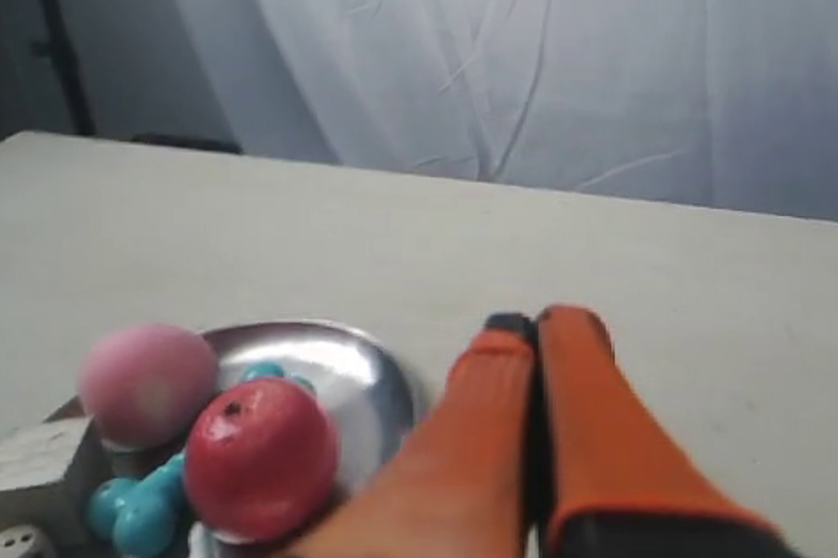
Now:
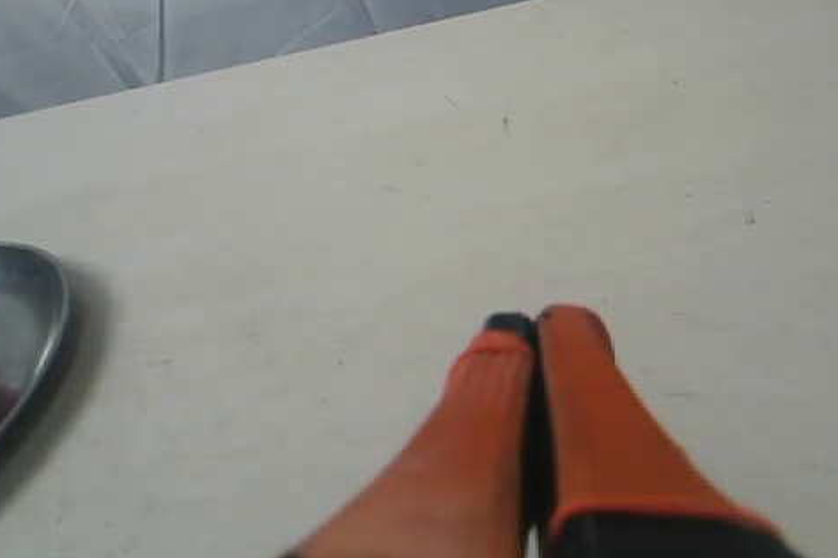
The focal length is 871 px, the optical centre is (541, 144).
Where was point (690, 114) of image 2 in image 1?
out of view
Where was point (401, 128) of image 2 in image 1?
[739, 346]
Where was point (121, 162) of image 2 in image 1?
[474, 266]
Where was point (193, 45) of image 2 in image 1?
[544, 138]
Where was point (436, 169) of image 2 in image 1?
[771, 419]
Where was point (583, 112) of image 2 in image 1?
out of view
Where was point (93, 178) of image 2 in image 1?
[448, 273]
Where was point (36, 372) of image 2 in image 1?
hidden
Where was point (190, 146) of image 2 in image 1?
[535, 275]
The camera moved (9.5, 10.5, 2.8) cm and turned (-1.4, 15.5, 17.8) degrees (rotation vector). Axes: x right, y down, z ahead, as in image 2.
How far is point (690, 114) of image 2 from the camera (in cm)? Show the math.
In image 1: out of view, so can't triangulate
Depth ≈ 48.7 cm
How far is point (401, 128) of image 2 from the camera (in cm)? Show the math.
In image 1: (739, 346)
Lens distortion: small
With the camera's turn undone = (739, 346) rotated by (1.4, -15.5, -17.8) degrees = (550, 286)
Parallax in y = 286 - 128 = 158 px
Pixels from centre = 286 - 144 = 142 px
Depth = (focal length · move down - pixels from centre · move ahead) / parallax = (871 · 10.5 - 142 · 2.8) / 158 = (9145.5 - 397.6) / 158 = 8747.9 / 158 = 55.4 cm
